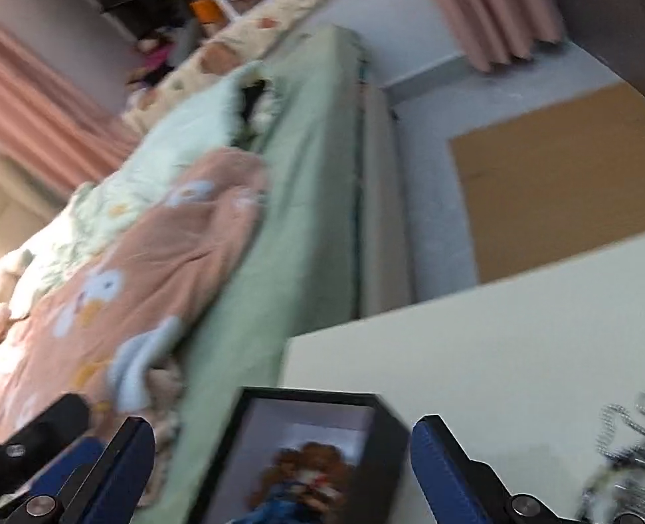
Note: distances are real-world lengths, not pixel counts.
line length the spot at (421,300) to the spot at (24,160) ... 2.10 m
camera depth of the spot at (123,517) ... 0.07 m
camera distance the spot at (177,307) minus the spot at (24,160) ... -1.31 m
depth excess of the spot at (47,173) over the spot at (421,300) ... 0.95 m
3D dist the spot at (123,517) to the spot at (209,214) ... 0.55 m
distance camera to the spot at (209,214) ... 0.58 m
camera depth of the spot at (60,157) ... 1.74 m
